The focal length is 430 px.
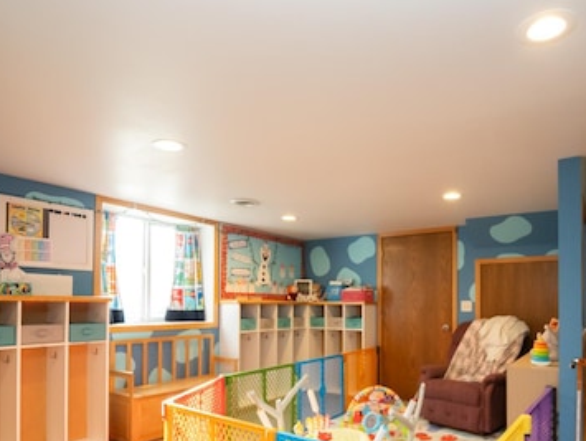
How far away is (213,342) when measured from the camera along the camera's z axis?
15.9ft

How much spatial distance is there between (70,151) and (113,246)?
1545 mm

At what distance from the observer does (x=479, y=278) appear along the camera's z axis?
15.0ft

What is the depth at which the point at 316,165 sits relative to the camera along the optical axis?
3074mm

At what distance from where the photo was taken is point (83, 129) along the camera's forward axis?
2641 mm

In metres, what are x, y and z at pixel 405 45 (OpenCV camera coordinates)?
(0.42, -0.62, 1.62)

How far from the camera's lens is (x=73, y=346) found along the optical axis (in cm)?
368

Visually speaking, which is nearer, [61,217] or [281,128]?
[281,128]

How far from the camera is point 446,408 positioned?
3618 mm

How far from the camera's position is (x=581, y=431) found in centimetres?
224

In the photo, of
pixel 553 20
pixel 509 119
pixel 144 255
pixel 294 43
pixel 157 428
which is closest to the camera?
pixel 553 20

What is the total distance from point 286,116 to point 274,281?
3756 mm

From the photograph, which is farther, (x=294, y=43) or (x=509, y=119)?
(x=509, y=119)

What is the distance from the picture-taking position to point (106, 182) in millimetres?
3740

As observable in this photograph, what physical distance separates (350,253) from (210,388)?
11.4ft

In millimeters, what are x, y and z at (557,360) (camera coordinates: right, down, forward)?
(1937, 1020, 2750)

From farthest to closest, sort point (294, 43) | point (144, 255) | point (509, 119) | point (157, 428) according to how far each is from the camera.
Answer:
point (144, 255)
point (157, 428)
point (509, 119)
point (294, 43)

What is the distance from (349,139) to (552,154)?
4.38 ft

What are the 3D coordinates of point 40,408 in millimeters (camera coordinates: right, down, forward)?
(-1978, 1531, 3564)

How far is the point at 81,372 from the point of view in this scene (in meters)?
3.73

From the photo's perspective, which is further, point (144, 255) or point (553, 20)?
point (144, 255)

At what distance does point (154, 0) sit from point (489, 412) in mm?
3656

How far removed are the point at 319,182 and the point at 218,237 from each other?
2060 millimetres
